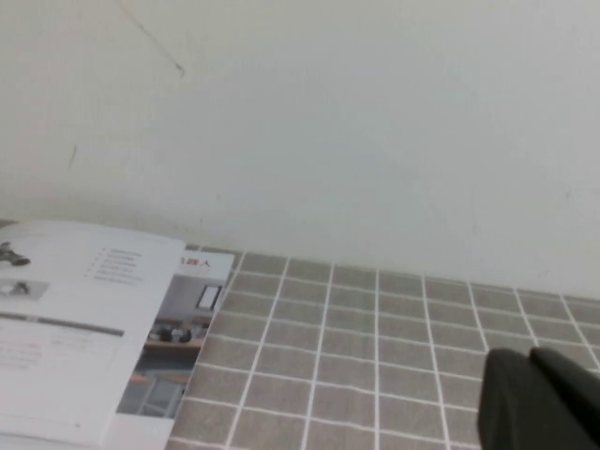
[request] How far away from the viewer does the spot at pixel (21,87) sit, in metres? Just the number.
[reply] 0.555
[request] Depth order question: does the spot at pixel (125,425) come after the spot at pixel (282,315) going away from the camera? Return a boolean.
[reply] False
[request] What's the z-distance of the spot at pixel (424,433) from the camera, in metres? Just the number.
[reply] 0.405
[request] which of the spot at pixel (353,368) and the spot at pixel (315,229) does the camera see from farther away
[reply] spot at pixel (315,229)
